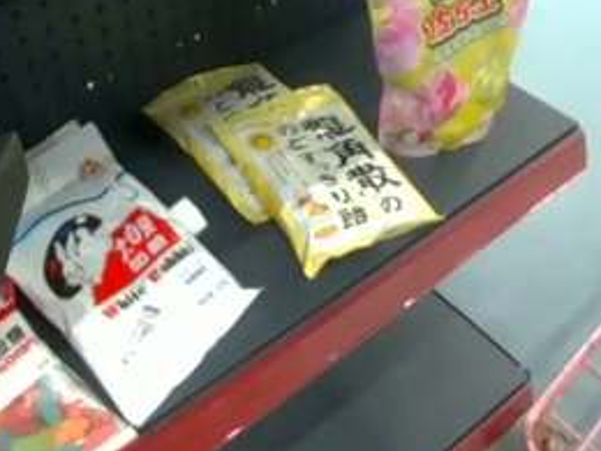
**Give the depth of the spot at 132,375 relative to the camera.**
about 528 millimetres

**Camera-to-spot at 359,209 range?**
about 630 millimetres

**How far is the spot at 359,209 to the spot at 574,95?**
about 1230 millimetres

